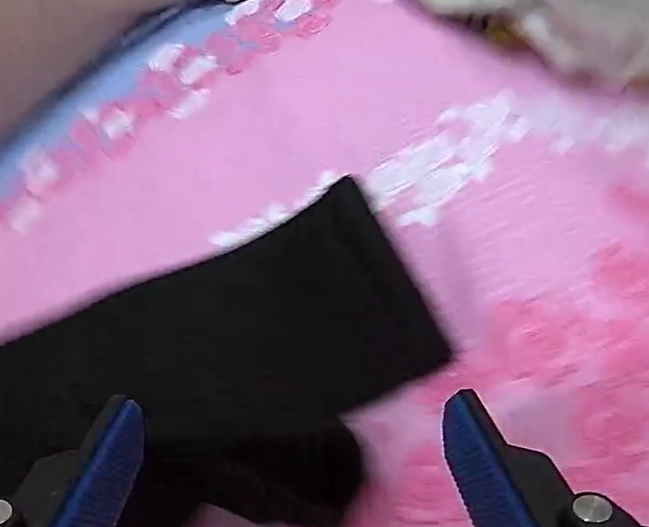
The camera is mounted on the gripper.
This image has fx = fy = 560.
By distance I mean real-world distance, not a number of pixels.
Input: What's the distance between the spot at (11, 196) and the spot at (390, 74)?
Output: Around 41.3 centimeters.
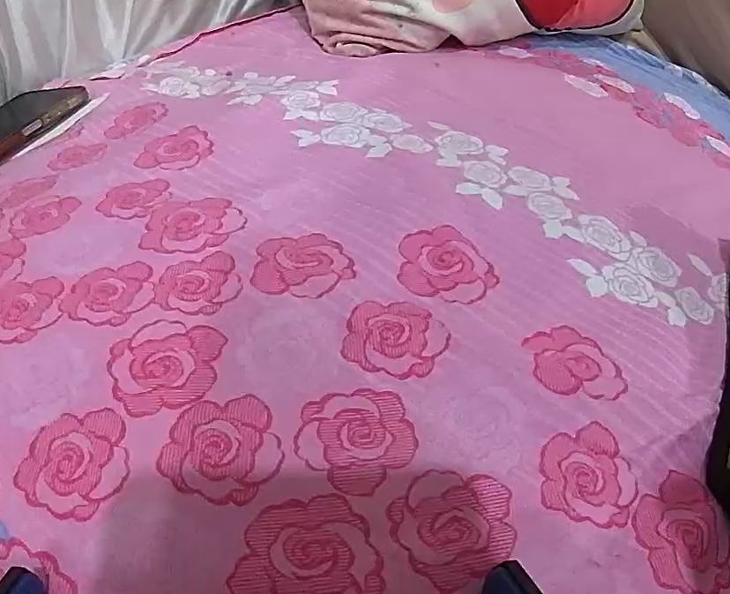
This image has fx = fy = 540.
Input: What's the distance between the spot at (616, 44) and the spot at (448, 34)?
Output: Around 23.6 centimeters.
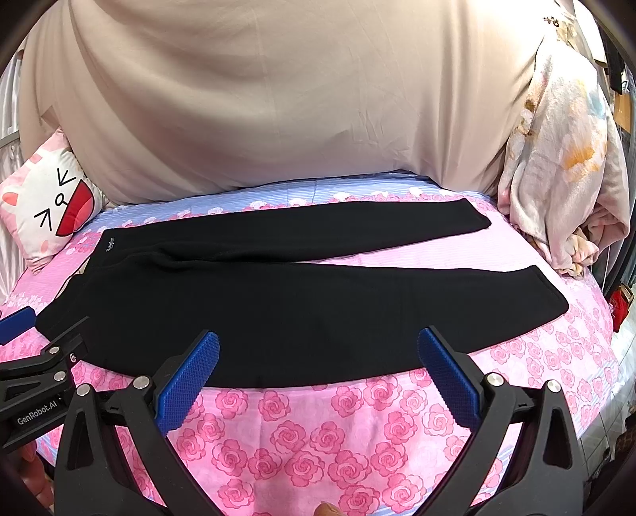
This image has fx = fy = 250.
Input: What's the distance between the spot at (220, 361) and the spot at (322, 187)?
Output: Around 45.1 centimeters.
